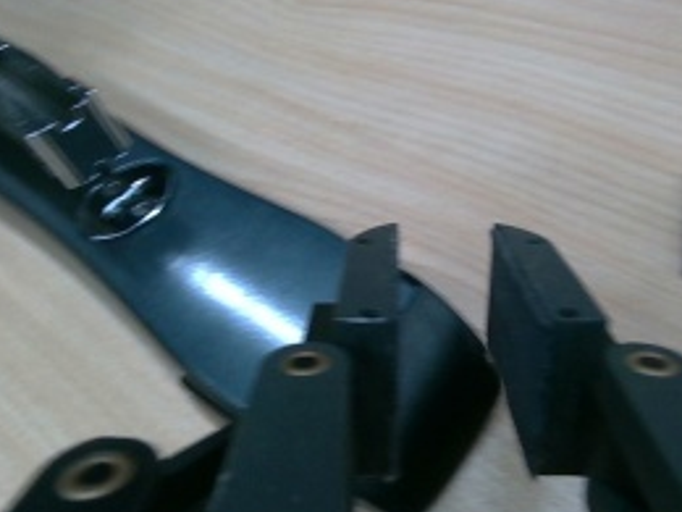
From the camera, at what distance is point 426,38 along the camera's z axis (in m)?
0.202

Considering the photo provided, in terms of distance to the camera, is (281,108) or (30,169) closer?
(30,169)

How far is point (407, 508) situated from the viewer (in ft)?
0.366

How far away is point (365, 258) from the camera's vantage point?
89mm

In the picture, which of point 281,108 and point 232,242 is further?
point 281,108

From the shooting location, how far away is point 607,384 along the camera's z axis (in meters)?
0.064

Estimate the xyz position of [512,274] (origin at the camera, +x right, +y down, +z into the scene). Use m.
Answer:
(0.025, 0.003, 0.082)

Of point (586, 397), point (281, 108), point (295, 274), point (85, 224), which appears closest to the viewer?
point (586, 397)

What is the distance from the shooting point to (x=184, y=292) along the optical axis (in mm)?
142

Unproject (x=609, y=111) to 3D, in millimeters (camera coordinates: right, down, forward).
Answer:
(83, -44, 166)

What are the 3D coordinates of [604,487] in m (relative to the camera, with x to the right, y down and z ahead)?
(0.031, 0.027, 0.066)

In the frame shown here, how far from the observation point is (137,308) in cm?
14.3

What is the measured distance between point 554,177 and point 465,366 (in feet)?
0.223

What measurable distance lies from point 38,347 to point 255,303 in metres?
0.066

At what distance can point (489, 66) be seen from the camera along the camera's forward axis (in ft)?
0.615

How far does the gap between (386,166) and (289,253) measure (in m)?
0.048

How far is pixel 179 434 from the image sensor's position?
0.136 metres

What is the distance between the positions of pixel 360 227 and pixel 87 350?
78 millimetres

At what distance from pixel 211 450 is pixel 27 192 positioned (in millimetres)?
132

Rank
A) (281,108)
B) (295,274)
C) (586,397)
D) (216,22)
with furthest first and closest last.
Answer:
(216,22), (281,108), (295,274), (586,397)

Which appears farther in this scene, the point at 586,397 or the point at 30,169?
the point at 30,169

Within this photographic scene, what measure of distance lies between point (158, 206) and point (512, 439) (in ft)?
0.350

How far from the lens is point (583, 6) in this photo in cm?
19.7
